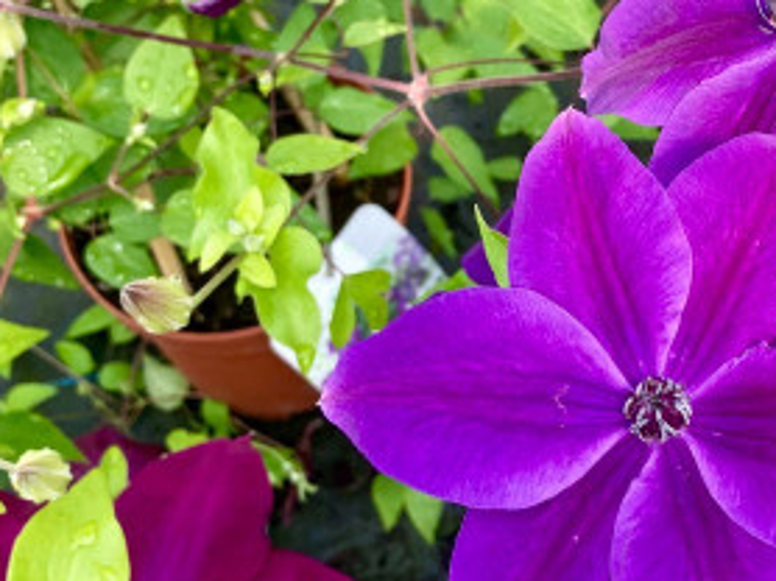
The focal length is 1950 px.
Question: From where this photo was taken, how far away is the purple clematis flower near (x=665, y=425)?
Answer: 15.7 inches

Question: Along the viewing direction, how far away is the terracotta pot?
Answer: 32.1 inches

Question: Tell me if pixel (x=534, y=342) is farther away than pixel (x=353, y=529).
Answer: no

Question: Could you estimate how far pixel (x=749, y=20) is from the camera?
Answer: 16.0 inches

